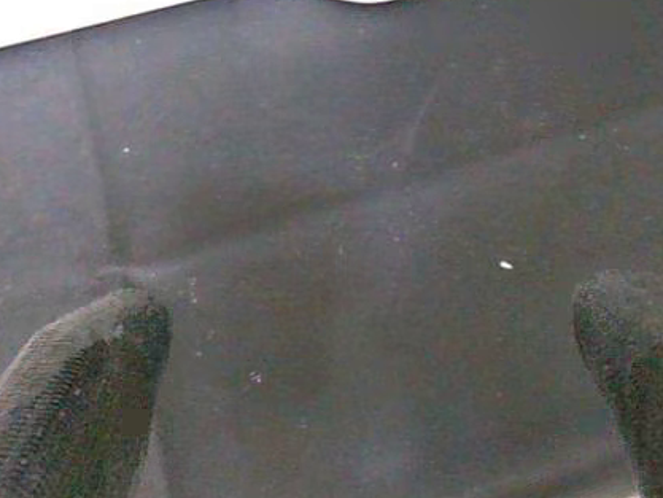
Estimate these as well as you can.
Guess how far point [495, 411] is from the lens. 17.9 centimetres
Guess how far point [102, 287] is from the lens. 19.2 centimetres
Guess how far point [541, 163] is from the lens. 20.6 centimetres
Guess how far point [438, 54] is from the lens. 22.0 centimetres
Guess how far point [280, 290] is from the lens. 19.1 centimetres
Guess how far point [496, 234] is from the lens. 19.7 centimetres
